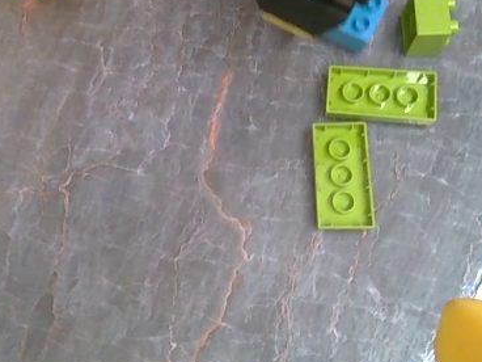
Once the picture is rotated 180 degrees, which would have the larger top-origin y pixel value, the small light blue brick @ (352,36) or the lime green lego @ (341,144)?

the small light blue brick

In top-left-origin pixel coordinates, would checking whether the y of the lime green lego @ (341,144) is below the y of the small light blue brick @ (352,36) numerically return true?

no

